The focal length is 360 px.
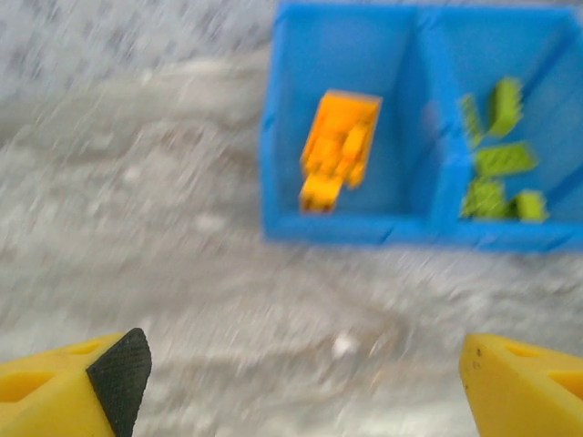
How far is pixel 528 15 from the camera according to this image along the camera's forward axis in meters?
0.362

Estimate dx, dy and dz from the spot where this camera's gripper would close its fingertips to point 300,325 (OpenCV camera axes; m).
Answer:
(0.002, 0.061, 0.229)

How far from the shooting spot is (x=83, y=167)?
40.5 cm

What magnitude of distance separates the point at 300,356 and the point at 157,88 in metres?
0.377

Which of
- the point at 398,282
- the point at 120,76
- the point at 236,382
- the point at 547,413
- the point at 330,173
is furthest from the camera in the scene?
the point at 120,76

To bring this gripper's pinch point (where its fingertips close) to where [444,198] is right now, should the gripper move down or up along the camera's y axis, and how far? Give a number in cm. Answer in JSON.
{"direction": "up", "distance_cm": 5.2}

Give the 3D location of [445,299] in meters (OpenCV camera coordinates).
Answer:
(0.140, 0.075, 0.332)

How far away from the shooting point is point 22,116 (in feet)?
1.450

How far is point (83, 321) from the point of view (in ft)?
1.059

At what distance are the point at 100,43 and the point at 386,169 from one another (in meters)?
0.388

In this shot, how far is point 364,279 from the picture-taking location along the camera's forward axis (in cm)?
34.2

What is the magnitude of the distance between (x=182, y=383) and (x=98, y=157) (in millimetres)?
272

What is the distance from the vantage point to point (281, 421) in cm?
28.6

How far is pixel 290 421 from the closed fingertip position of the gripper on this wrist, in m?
0.231

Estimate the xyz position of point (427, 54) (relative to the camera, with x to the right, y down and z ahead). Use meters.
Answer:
(0.123, -0.153, 0.330)

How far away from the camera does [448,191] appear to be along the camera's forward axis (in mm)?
283

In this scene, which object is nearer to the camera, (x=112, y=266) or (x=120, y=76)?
(x=112, y=266)

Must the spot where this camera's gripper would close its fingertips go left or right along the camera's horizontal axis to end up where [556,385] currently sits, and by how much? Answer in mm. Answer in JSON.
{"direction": "right", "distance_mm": 45}

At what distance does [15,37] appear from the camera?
1.345ft

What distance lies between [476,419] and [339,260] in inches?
10.45

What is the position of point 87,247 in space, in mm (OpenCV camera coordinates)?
(-210, 28, 358)

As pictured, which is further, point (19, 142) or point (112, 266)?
point (19, 142)

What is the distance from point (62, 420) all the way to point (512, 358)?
0.087 metres

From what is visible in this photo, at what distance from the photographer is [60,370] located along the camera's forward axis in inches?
2.73

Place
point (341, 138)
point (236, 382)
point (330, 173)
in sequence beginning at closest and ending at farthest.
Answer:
1. point (236, 382)
2. point (330, 173)
3. point (341, 138)

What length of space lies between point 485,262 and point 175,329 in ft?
0.987

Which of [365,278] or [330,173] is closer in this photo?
[365,278]
